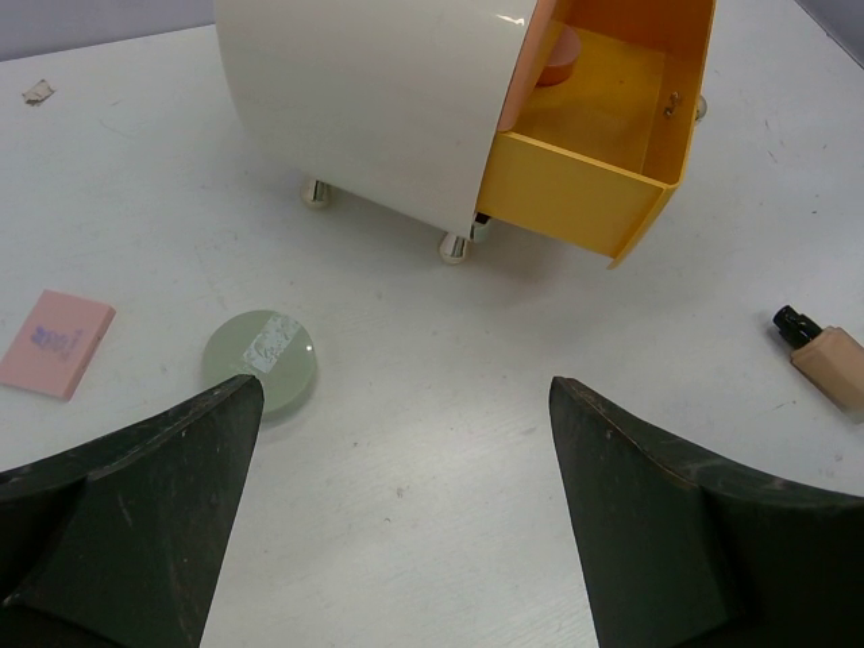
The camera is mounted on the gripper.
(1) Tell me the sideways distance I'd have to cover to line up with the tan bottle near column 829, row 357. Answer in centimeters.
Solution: Right: 31.3 centimeters.
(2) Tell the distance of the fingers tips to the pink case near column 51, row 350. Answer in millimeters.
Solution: 340 millimeters.
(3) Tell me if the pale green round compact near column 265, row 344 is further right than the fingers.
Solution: Nope.
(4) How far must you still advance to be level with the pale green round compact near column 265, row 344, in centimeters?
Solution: 14.1 centimeters.
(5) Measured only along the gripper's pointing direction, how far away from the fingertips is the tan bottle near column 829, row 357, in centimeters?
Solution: 15.6 centimeters.
